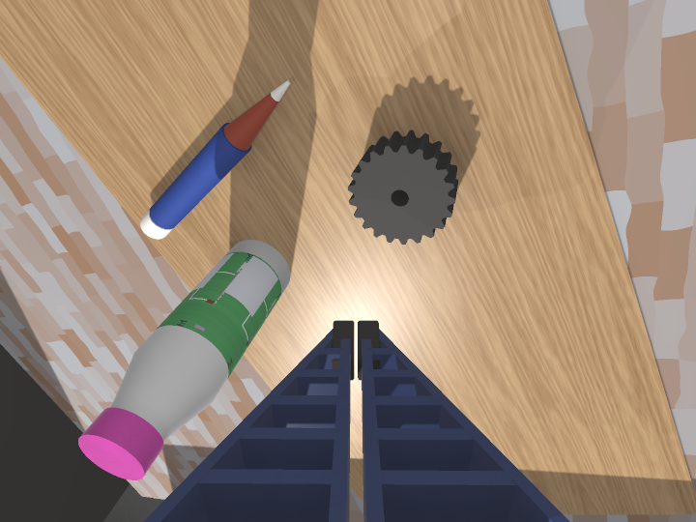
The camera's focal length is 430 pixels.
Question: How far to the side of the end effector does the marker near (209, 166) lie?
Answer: 0.078 m to the left

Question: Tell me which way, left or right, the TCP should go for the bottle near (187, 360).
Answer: left

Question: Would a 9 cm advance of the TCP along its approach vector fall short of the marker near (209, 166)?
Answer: yep

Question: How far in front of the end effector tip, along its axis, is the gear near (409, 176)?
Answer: 0.096 m

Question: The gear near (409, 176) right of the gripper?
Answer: yep

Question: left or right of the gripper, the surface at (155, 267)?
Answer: left

